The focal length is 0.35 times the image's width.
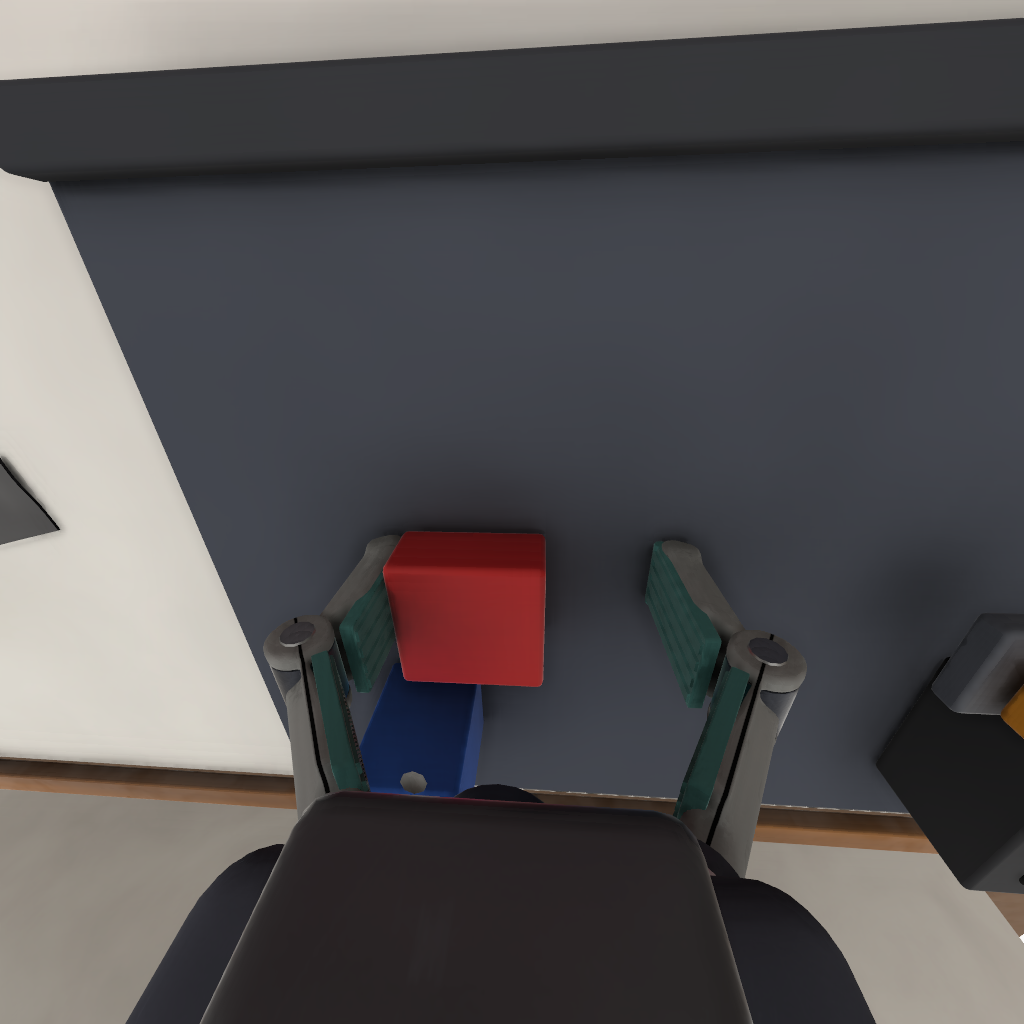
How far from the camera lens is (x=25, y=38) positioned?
11.7 cm

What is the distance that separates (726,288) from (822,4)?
81mm

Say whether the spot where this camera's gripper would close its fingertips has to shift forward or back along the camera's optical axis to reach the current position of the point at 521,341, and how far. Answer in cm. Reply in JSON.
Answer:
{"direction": "back", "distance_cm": 2.8}

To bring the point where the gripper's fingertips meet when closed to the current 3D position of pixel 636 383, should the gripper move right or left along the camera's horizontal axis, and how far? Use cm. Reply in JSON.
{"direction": "right", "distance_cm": 2.8}

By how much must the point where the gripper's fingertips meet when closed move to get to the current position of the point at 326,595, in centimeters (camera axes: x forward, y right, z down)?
(1.8, -7.6, 0.9)

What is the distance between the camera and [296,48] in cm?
11.4

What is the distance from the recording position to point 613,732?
178mm

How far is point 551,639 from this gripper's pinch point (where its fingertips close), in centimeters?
3.5

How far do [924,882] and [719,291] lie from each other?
2229 mm

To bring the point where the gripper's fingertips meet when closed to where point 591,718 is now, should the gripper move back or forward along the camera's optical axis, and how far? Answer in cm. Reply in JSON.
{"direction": "forward", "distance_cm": 4.0}

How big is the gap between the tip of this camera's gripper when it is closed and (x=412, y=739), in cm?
6.7

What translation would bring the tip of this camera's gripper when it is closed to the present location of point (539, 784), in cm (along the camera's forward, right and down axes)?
(6.5, 0.8, 11.3)

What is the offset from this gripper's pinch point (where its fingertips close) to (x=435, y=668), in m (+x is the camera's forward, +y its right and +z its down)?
(-0.006, -0.030, 0.028)

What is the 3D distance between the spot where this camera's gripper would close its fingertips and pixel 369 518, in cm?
5.7

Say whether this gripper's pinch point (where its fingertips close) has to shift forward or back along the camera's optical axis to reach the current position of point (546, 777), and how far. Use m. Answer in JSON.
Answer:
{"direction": "forward", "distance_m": 0.062}

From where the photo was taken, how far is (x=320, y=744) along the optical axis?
0.072 metres

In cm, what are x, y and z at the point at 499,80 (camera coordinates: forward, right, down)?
(7.7, -0.2, -8.2)

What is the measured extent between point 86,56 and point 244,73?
95mm

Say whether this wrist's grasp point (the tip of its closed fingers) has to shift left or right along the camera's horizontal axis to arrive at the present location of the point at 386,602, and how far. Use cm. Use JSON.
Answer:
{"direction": "left", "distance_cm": 4.2}

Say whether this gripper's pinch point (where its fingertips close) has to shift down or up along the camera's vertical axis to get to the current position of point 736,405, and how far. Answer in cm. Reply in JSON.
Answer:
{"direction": "up", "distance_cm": 5.1}
